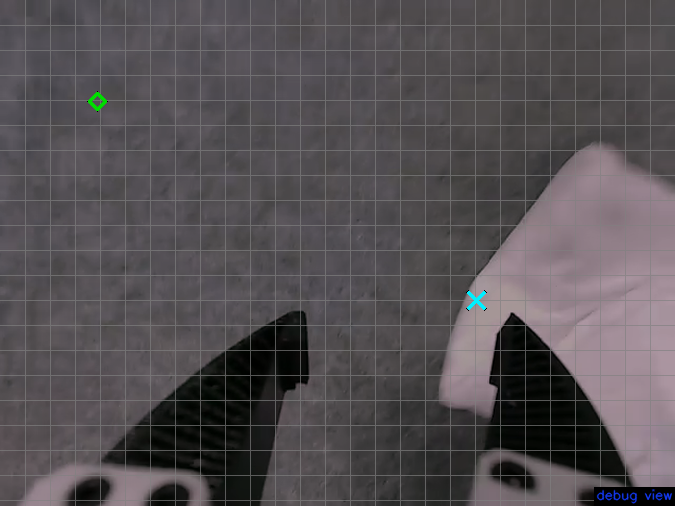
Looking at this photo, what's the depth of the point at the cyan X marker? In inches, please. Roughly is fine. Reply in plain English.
The camera is separated from the point at the cyan X marker by 9 in.
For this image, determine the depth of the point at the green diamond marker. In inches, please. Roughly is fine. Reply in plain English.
In camera coordinates, the point at the green diamond marker has a depth of 8 in.
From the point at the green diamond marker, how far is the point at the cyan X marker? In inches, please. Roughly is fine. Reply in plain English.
Measured in 3D, the distance from the point at the green diamond marker to the point at the cyan X marker is 8 in.
